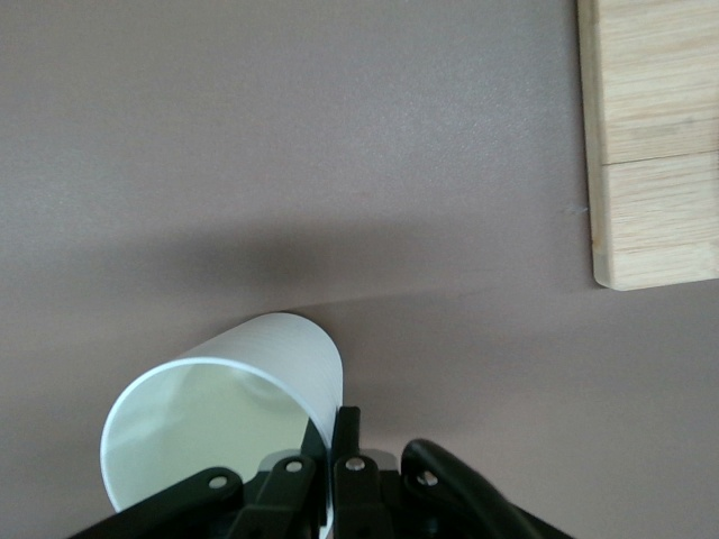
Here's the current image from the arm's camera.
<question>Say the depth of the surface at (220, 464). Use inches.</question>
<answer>6.6 in.</answer>
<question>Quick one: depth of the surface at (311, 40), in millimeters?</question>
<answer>185 mm.</answer>
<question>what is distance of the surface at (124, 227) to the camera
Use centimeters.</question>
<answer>20.1 cm.</answer>
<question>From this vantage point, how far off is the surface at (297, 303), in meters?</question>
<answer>0.206 m.</answer>
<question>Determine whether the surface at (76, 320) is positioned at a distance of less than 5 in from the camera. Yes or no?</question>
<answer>No.</answer>
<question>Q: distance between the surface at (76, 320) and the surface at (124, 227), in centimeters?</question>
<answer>5.3 cm.</answer>
